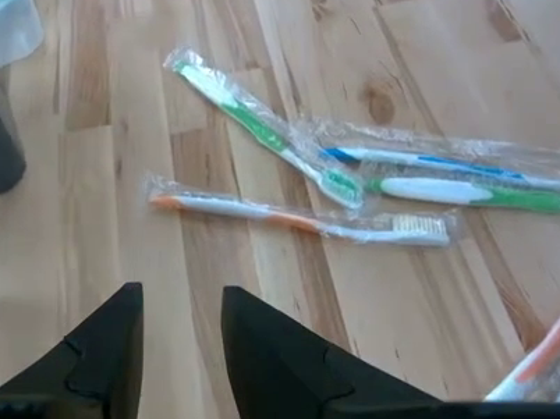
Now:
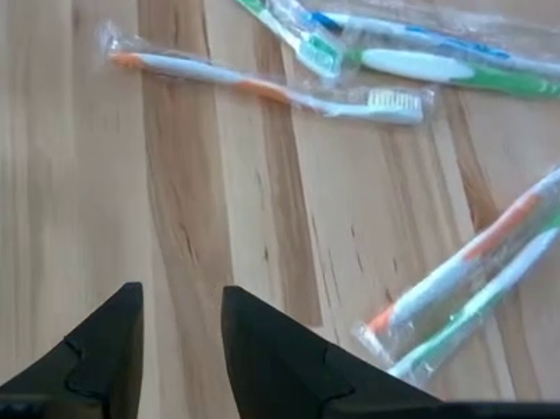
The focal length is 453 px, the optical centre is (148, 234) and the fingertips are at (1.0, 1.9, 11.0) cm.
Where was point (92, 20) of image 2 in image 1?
[132, 169]
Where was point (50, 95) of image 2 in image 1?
[98, 237]
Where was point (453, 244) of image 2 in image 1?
[503, 363]
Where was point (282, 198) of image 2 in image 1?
[322, 323]
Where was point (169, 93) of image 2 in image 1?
[206, 230]
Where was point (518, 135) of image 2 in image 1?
[550, 250]
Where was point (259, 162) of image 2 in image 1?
[297, 289]
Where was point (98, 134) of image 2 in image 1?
[142, 270]
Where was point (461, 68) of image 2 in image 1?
[479, 191]
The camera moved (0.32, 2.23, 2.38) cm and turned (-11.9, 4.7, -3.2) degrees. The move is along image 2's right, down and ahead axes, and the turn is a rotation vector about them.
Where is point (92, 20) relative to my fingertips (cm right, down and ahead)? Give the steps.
Same point in image 1: (132, 169)
Lens distortion: small
Without the rotation = (132, 169) rotated by (11.9, -4.7, 3.2) degrees = (99, 66)
Parallax in y = 66 - 20 = 46 px
Pixels from centre = 66 - 234 = -168 px
Depth = (focal length * move down - pixels from centre * move ahead) / parallax = (453 * 2.23 - (-168) * 2.38) / 46 = (1010.19 - (-399.84)) / 46 = 1410.03 / 46 = 30.7 cm
Right of the camera = (x - centre x) * depth / focal length = (92 - 148) * 30.7 / 453 = -3.8 cm
Down from the camera = (y - centre y) * depth / focal length = (20 - 234) * 30.7 / 453 = -14.5 cm
Offset = (right, down, depth) - fingertips = (-3.8, -14.5, 30.7) - (1.0, 1.9, 11.0) = (-4.8, -16.4, 19.7) cm
Between the fingers? no
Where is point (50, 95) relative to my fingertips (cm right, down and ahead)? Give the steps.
Same point in image 1: (98, 237)
Lens distortion: small
Without the rotation = (98, 237) rotated by (11.9, -4.7, 3.2) degrees = (61, 137)
Parallax in y = 137 - 95 = 42 px
Pixels from centre = 137 - 234 = -97 px
Depth = (focal length * move down - pixels from centre * move ahead) / parallax = (453 * 2.23 - (-97) * 2.38) / 42 = (1010.19 - (-230.86)) / 42 = 1241.05 / 42 = 29.5 cm
Right of the camera = (x - centre x) * depth / focal length = (50 - 148) * 29.5 / 453 = -6.4 cm
Down from the camera = (y - centre y) * depth / focal length = (95 - 234) * 29.5 / 453 = -9.1 cm
Offset = (right, down, depth) - fingertips = (-6.4, -9.1, 29.5) - (1.0, 1.9, 11.0) = (-7.4, -11.0, 18.5) cm
Between the fingers? no
